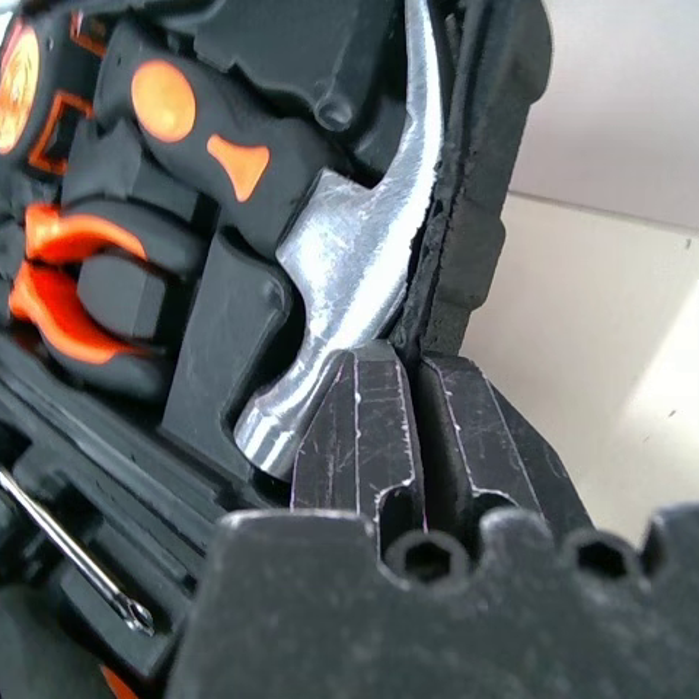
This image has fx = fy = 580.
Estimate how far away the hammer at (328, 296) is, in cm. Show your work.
True size ≈ 8.4 cm
Edges: (246, 456), (441, 78)
Size in the image = √((441 - 246)² + (456 - 78)²) = 425 px
Depth = focal length × true size / size in the image = 580 × 8.4 / 425 = 11.5 cm
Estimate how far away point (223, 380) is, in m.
0.138
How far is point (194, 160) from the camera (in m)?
0.143
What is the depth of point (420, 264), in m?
0.098
